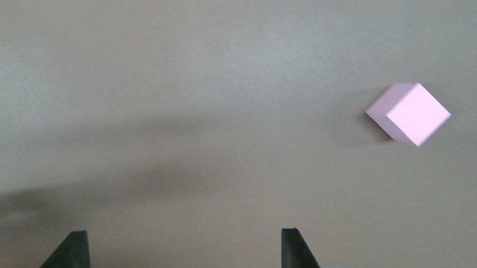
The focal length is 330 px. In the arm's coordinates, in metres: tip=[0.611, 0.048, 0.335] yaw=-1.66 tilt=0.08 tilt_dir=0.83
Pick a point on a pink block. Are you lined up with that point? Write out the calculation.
Pink block: pixel (406, 112)
Where the gripper would land: (213, 138)
Offset right in the image ≈ 0.255 m
Offset up in the image ≈ 0.040 m
Image right, in the arm's axes = (cos(yaw), sin(yaw)) = (cos(-1.66), sin(-1.66)) = (-0.089, -0.996)
Image up, in the arm's axes = (-sin(yaw), cos(yaw)) = (0.996, -0.089)
Move = offset right × image right + offset up × image up = 0.255 × (-0.089, -0.996) + 0.040 × (0.996, -0.089) = (0.017, -0.258) m
New position = tip + move = (0.611, 0.048) + (0.017, -0.258) = (0.628, -0.210) m
Length of the move = √(0.017² + (-0.258)²) = 0.259 m
Lined up (within 0.02 m)? 0.259 ≥ 0.02, so no
